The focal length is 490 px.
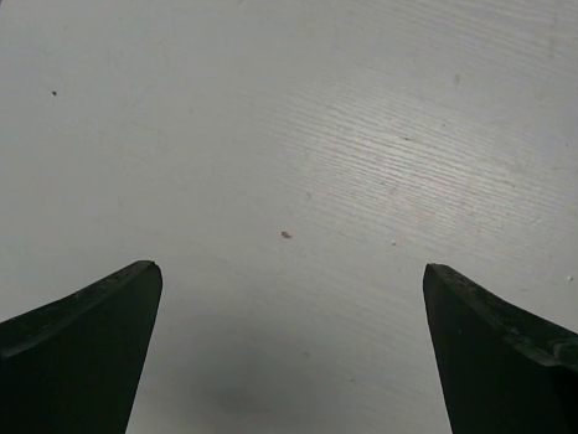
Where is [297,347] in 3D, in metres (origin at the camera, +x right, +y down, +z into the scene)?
(0.006, 0.086, 0.319)

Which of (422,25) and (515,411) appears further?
(422,25)

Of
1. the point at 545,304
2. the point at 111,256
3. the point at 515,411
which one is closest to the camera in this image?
the point at 515,411

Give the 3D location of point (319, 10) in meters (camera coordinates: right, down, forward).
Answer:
(0.021, -0.140, 0.330)

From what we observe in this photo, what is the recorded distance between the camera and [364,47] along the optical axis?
326mm

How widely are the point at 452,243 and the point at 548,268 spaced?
63 mm

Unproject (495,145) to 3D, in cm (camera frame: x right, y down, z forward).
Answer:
(13.5, -4.7, 31.3)

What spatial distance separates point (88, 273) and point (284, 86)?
185mm

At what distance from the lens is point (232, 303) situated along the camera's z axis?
1.066 feet

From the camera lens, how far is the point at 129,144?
1.111 feet

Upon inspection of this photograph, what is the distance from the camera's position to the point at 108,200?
338 millimetres

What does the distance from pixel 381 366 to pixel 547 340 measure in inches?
9.48

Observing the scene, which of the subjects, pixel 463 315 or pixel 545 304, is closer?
pixel 463 315

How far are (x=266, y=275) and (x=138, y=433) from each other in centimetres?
13.6

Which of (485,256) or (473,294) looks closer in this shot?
(473,294)

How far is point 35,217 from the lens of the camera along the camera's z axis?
0.34m

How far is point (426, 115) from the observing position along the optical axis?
1.046 ft

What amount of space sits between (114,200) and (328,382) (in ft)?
0.62

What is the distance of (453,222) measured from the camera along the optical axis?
0.31 metres

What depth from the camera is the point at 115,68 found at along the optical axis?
343 millimetres

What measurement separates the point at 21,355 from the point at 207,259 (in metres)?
0.25

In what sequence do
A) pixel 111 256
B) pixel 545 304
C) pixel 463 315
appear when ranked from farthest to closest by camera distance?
pixel 111 256 → pixel 545 304 → pixel 463 315

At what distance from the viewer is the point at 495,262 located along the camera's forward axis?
1.013 feet
